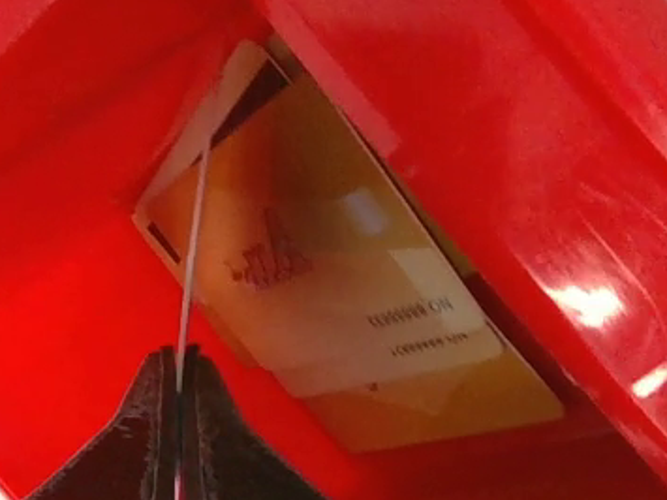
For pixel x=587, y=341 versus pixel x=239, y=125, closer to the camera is pixel x=587, y=341.
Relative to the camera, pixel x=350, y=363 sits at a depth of 19.0cm.
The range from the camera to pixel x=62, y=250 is 20.1cm.
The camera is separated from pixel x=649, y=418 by 8.6cm.
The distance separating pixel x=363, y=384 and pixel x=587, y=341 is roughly 11.1cm.
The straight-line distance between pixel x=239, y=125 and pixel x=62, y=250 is 6.8cm.
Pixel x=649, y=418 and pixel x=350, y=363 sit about 10.8cm from each other.
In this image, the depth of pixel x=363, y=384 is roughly 19.3cm.
